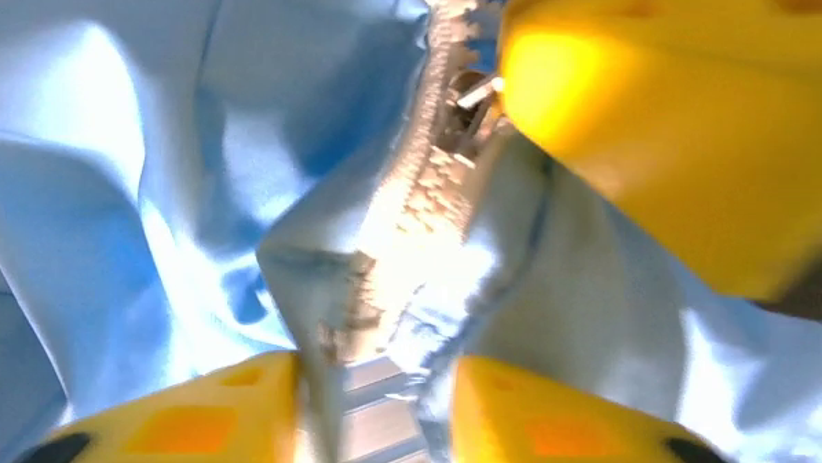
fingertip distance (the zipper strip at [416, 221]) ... 0.032 meters.
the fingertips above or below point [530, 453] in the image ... Above.
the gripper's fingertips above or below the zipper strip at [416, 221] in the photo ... Below.
